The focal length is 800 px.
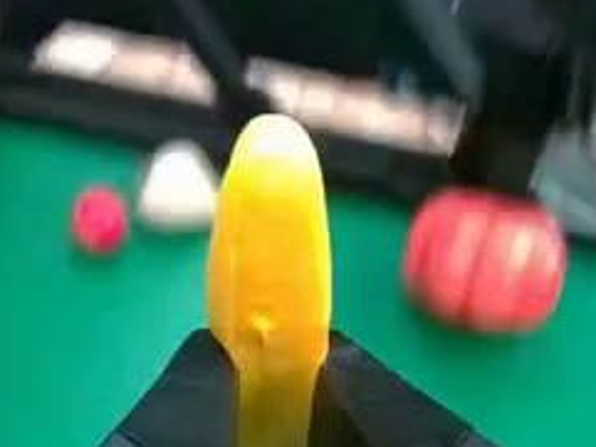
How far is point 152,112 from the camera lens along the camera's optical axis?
1.836ft

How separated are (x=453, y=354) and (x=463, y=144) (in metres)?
0.164

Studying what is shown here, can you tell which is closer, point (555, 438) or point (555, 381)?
point (555, 438)

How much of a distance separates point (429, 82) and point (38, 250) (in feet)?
0.961

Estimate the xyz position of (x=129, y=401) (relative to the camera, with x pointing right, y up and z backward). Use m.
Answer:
(-0.076, -0.079, -0.352)

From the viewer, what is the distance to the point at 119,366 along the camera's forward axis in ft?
1.210

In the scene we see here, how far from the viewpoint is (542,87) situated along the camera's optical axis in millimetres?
478

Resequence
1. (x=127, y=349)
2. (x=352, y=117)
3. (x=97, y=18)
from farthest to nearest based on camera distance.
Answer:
(x=97, y=18)
(x=352, y=117)
(x=127, y=349)

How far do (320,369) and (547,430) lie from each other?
1.077ft

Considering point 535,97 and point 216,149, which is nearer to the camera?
point 535,97

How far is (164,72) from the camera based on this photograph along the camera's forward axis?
63.5cm

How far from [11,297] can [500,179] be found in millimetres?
301

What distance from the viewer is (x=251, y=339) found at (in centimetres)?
9.3

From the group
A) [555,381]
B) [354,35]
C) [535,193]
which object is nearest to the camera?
[354,35]

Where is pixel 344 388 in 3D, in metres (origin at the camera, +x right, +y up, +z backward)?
(0.005, -0.018, -0.089)

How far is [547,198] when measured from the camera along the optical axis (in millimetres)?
537

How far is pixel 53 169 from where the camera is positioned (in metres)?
0.502

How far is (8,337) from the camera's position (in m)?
0.369

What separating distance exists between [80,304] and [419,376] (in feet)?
0.569

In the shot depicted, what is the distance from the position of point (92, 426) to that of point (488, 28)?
0.306 m

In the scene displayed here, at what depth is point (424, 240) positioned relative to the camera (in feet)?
1.394

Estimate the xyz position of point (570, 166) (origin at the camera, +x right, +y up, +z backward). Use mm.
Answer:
(174, 37, -546)

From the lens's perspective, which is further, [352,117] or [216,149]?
[352,117]
